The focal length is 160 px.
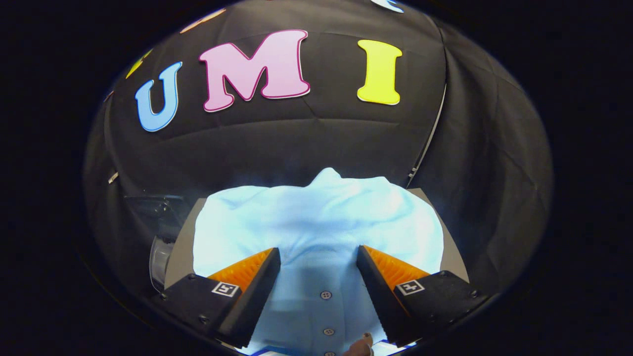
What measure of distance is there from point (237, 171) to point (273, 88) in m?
0.37

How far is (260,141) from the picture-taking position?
1.613 ft

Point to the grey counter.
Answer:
(181, 247)

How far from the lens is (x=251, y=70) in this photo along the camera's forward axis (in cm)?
31.8

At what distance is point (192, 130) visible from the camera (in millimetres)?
403

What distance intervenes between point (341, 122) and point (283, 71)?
26.1 centimetres

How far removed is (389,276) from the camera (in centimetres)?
8.7

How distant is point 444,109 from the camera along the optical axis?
0.42 m

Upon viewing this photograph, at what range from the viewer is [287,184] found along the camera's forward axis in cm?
63.1

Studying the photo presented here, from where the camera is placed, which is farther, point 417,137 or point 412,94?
point 417,137

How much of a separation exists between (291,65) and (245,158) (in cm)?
38.8

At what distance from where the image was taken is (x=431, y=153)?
0.56 m

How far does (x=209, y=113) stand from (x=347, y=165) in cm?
54.3

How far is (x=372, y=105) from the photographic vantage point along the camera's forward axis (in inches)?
17.38

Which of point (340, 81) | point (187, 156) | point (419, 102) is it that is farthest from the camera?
point (187, 156)

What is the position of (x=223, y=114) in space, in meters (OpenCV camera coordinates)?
(-0.307, -0.255, 0.399)

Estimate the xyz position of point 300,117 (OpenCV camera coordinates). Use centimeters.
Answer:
(-6.1, -23.5, 45.5)

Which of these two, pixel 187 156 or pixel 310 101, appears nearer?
pixel 310 101
